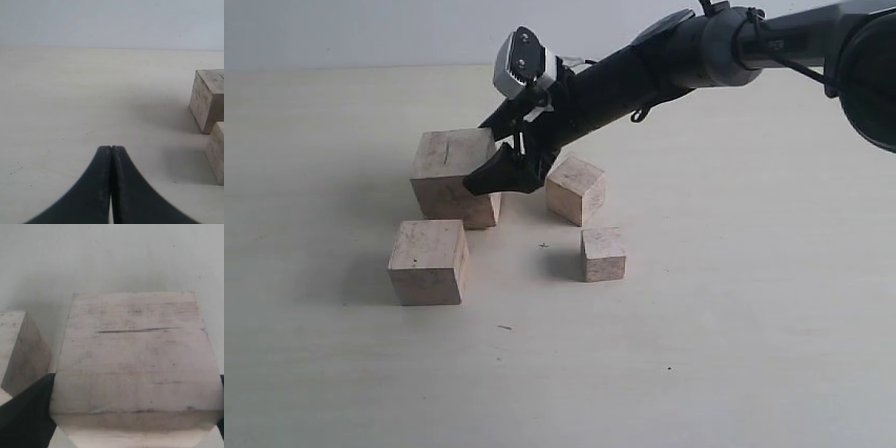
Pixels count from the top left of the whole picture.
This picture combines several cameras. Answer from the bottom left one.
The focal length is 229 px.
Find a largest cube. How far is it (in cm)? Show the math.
Position in the image: (138, 359)
Edges: (56, 371), (218, 369)
Apparent size = sqrt((218 - 56)^2 + (371 - 369)^2) = 162 px
True size: about 7.5 cm
Distance from the camera = focal length * true size / apparent size = 229 * 7.5 / 162 = 10.6 cm
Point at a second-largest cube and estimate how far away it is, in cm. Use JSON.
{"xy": [11, 345], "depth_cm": 14.6}
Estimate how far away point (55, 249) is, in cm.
31.0
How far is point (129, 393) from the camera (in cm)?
10.0
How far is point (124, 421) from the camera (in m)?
0.103
